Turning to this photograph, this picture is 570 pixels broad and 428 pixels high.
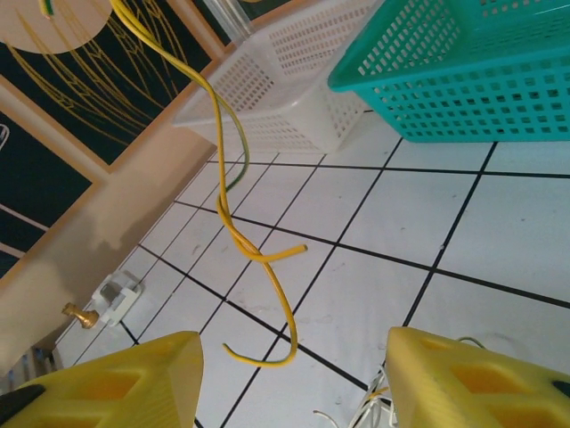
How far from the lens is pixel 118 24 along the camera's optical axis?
0.626m

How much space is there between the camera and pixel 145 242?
60.8 cm

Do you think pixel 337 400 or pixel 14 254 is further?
pixel 14 254

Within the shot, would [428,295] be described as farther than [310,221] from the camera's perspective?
No

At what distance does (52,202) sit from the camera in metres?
0.599

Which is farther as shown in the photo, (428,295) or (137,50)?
(137,50)

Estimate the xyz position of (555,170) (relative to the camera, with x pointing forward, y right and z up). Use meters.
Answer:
(0.262, 0.203, 0.035)

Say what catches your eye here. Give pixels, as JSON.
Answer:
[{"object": "yellow cable", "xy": [256, 257]}]

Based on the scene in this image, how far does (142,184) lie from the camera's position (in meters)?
0.687

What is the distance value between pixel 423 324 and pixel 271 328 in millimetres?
138

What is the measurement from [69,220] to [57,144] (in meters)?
0.132

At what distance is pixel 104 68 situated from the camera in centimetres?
62.2

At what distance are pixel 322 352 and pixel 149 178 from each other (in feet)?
1.787

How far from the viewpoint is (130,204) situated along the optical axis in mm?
679

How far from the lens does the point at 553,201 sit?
0.812 feet

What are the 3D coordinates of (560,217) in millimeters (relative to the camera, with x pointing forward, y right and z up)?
(238, 188, 0)

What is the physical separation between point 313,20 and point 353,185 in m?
0.336

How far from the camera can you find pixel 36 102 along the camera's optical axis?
22.35 inches
